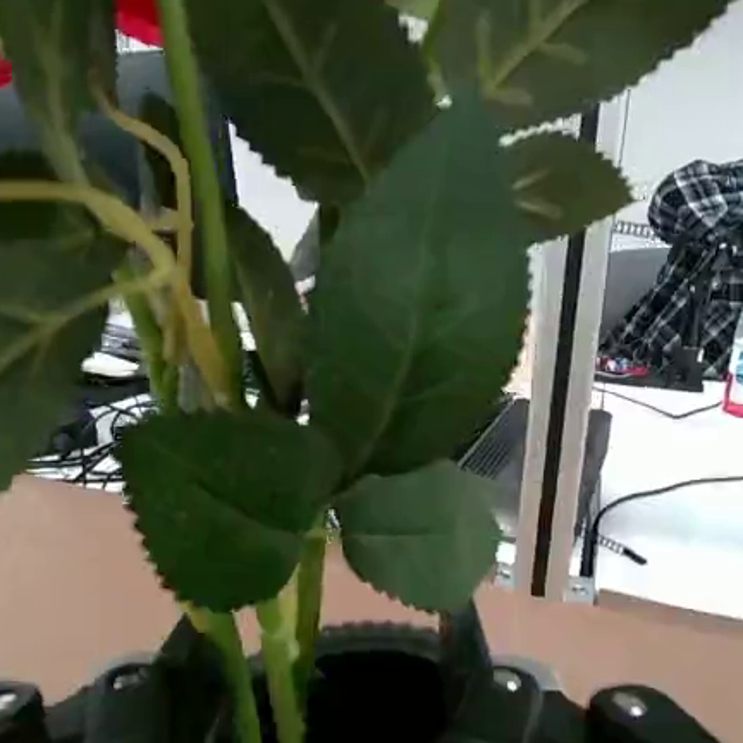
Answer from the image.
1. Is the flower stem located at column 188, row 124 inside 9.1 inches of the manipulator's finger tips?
yes
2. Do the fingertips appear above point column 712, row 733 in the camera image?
yes
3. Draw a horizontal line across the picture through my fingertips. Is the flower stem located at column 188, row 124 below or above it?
above
